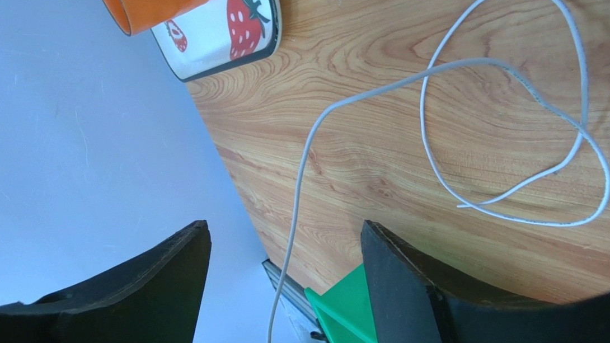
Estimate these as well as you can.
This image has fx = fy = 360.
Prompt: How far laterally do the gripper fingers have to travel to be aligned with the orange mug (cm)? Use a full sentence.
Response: In the left-right direction, the orange mug is displaced from the claw by 11.5 cm left.

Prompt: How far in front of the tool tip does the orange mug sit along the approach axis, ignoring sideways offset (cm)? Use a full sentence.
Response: To be level with the orange mug, the gripper must still advance 21.0 cm.

